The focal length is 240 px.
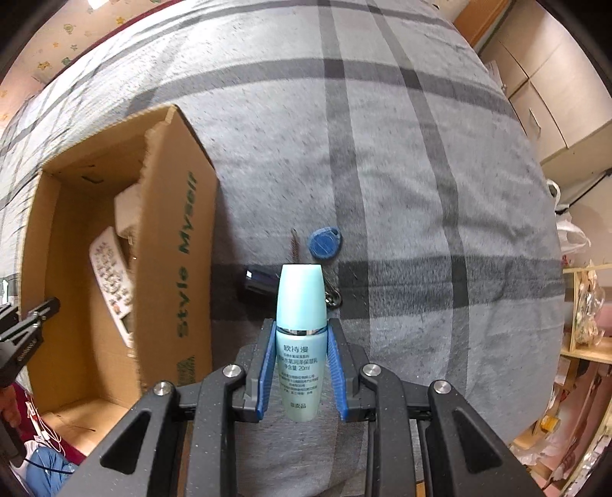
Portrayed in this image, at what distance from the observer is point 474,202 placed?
0.21 meters

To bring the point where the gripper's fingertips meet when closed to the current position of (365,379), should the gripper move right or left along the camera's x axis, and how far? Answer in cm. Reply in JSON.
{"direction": "right", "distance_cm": 2.1}

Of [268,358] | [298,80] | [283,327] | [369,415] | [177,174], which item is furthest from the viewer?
[298,80]

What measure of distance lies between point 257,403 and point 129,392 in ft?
0.87

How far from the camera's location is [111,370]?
0.669ft

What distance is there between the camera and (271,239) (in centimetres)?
21.9

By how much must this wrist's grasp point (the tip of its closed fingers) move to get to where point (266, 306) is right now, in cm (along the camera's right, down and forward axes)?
(-3.3, 0.1, 8.2)

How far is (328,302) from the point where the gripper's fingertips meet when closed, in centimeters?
8.6

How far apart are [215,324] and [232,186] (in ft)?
0.46

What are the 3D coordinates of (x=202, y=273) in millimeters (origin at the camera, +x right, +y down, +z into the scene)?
(-88, 7, 195)

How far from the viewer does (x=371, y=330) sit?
20.4 centimetres

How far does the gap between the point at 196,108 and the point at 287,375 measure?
0.32 meters

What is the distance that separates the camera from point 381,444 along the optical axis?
45 mm

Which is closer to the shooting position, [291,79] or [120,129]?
[120,129]

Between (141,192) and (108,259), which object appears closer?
(141,192)

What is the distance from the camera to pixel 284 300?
0.366 feet

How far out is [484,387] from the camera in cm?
18.4

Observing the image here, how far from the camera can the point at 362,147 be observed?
0.23 meters

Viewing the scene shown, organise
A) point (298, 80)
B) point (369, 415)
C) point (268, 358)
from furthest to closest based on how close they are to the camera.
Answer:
point (298, 80), point (268, 358), point (369, 415)

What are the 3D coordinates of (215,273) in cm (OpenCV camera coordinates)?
(-8.3, 0.8, 21.7)

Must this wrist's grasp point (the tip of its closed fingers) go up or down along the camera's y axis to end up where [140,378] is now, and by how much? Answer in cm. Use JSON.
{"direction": "down", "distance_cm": 3.0}

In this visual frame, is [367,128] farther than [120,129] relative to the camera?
Yes

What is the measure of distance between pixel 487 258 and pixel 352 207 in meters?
0.17

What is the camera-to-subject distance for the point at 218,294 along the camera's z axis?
0.704ft

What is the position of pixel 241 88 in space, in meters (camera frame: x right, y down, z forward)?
(-0.080, -0.235, 0.241)

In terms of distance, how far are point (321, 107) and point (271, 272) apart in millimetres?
200

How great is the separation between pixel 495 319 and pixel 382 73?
0.35m
